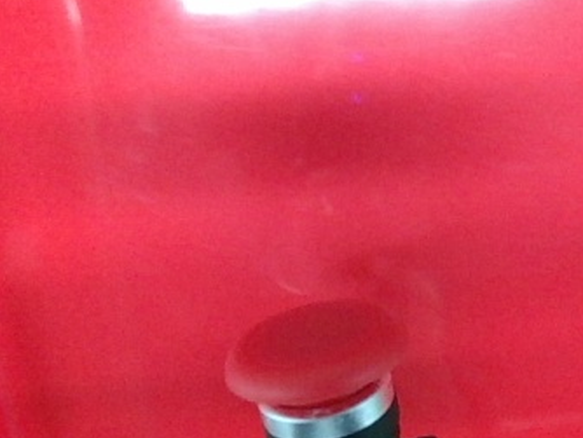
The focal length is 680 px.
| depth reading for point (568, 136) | 21.5 cm |
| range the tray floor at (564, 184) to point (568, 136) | 1.6 cm |
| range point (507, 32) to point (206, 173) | 10.7 cm |
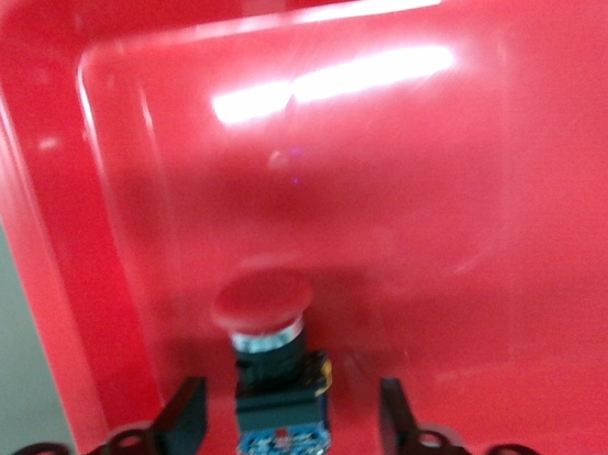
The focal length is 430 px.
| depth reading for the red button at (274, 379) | 15.4 cm |
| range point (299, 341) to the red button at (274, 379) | 1.7 cm |
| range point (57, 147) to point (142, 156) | 2.8 cm |
